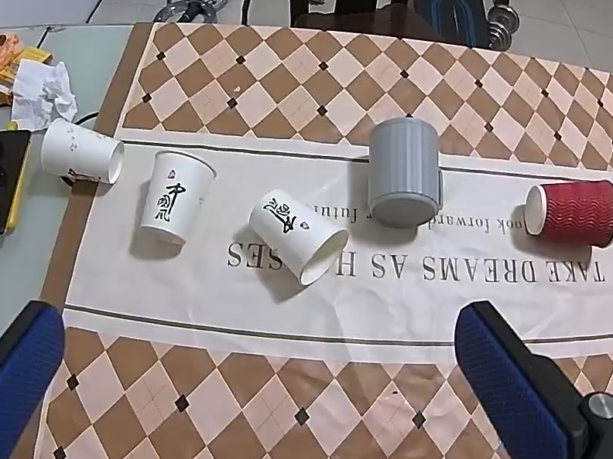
Operator: Keeping the camera still, which direction would the grey mug have to move to be centred left-to-right in the image? Answer left or right.
Robot: left
Operator: Which way along the image's horizontal axis does the grey mug need to go to meet the white paper cup located at (83, 151)? Reply with left or right.
Robot: left
Operator: left or right: which way does the white paper cup located at (83, 151) go to reach the red ribbed paper cup located at (573, 211)?
Robot: right
